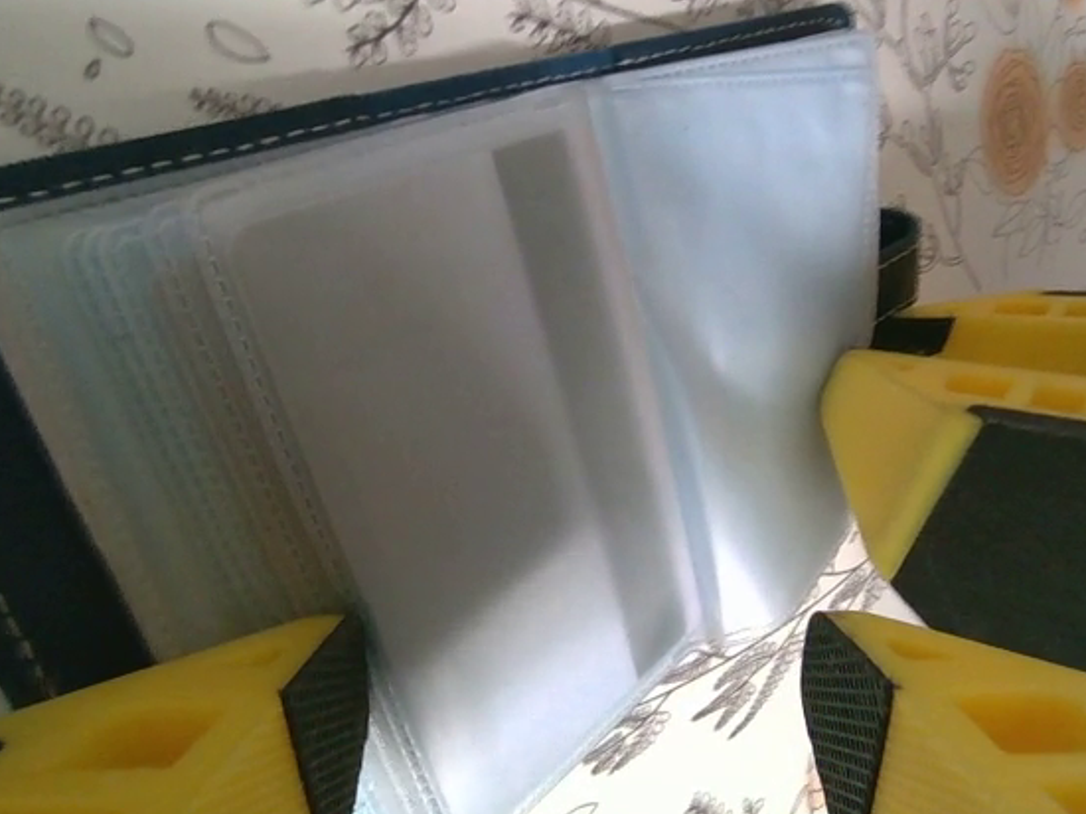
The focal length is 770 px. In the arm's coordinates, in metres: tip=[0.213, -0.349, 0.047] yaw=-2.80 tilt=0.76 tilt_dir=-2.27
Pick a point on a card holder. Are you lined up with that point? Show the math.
Card holder: pixel (468, 374)
Where the gripper would land if lowered straight down: (511, 606)
Gap right in the image ~ -0.006 m
Gap up in the image ~ 0.033 m
Image right, in the arm's axes = (cos(yaw), sin(yaw)) = (cos(-2.80), sin(-2.80)) = (-0.942, -0.335)
Image up, in the arm's axes = (-sin(yaw), cos(yaw)) = (0.335, -0.942)
Move = gap right * image right + gap up * image up = -0.006 * (-0.942, -0.335) + 0.033 * (0.335, -0.942) = (0.017, -0.029) m
New position = tip + move = (0.213, -0.349) + (0.017, -0.029) = (0.230, -0.378) m
Length of the move = sqrt(0.017**2 + (-0.029)**2) = 0.034 m
Lined up (within 0.02 m)? 0.034 >= 0.02, so no
